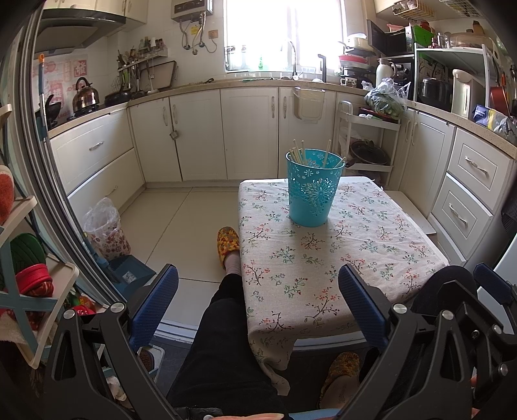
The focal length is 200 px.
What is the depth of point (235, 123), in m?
1.214
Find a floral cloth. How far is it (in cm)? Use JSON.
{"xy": [291, 263], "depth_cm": 38.3}
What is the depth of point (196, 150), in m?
1.337
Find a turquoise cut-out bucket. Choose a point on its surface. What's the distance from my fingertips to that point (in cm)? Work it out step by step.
Where the fingertips would meet: at (256, 261), depth ≈ 13.1 cm
Turquoise cut-out bucket: at (313, 185), depth ≈ 40.6 cm
Forward = object depth - fingertip depth = 40.6 - 13.1 = 27.5 cm
Right of the fingertips ≈ 11.8 cm
Down from the fingertips ≈ -8.5 cm
Distance = √(forward² + right² + down²) = √(27.5² + 11.8² + (-8.5)²) = 31.1 cm
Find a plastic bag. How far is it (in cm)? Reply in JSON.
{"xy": [101, 222], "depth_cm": 78.1}
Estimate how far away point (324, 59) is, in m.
1.212
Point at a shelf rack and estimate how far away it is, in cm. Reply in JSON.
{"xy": [345, 111], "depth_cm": 95.9}
